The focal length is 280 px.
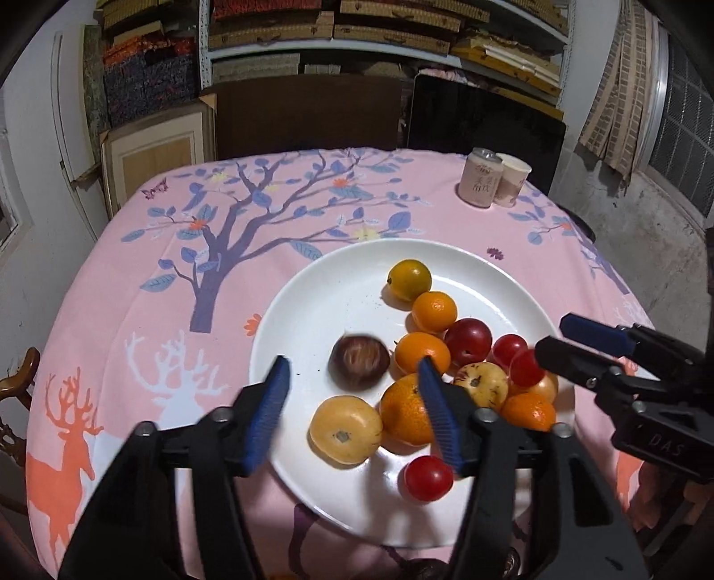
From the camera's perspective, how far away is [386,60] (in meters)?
0.931

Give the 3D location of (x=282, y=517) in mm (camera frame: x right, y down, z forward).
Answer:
(-45, 143, 128)

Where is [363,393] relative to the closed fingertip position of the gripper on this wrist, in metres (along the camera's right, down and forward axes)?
(0.008, 0.037, 0.060)

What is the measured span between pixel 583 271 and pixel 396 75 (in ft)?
4.026

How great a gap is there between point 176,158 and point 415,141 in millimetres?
1086

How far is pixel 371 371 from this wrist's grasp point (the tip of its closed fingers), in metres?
0.046

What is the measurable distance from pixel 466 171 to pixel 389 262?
0.265 metres

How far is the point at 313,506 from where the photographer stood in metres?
0.113

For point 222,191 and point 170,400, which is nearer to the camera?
point 170,400

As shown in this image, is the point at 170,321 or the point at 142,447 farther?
the point at 170,321

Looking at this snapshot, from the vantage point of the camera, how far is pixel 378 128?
109.0 centimetres

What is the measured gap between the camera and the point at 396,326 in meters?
0.233

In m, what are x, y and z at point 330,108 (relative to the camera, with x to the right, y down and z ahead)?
(-0.101, -0.808, 0.997)

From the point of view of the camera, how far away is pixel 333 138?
1.090 meters

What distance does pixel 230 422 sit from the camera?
0.070m

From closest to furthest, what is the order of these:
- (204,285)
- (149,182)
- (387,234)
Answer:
(204,285) < (387,234) < (149,182)

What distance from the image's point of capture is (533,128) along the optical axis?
3.431 ft

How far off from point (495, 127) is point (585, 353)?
140.6 cm

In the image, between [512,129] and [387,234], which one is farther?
[512,129]

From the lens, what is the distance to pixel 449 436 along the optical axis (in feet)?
0.241

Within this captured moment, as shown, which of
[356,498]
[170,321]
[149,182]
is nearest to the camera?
[356,498]

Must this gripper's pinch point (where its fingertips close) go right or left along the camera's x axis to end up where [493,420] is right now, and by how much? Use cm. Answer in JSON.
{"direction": "right", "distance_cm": 4.4}

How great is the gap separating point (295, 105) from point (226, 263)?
1.040m

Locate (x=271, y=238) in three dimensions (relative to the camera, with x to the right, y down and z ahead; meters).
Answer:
(-0.095, -0.064, 0.305)

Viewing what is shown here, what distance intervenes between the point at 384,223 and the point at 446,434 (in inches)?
11.96

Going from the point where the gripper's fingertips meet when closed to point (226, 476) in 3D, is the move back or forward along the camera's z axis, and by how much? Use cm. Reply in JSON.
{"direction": "back", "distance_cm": 8.1}

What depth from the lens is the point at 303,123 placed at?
1019 millimetres
